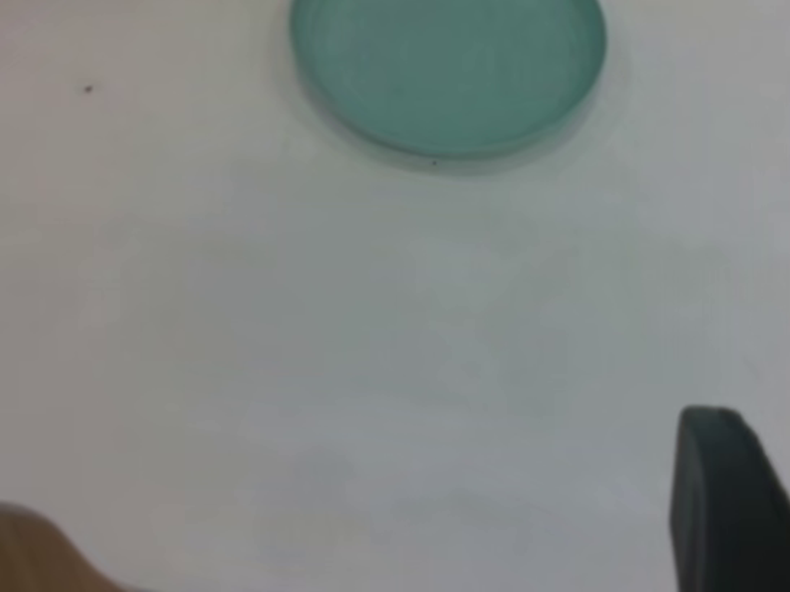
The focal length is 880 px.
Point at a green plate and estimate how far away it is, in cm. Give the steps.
Location: (448, 35)
Edges: (291, 9), (602, 65)
Apparent span = √((602 − 291)² + (65 − 9)²) = 316 px
Actual span ≈ 20.6 cm
Depth = focal length × actual span / apparent span = 880 × 20.6 / 316 = 57.4 cm
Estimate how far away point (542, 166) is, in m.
0.542
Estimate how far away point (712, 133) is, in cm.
56.9
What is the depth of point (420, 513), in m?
0.421
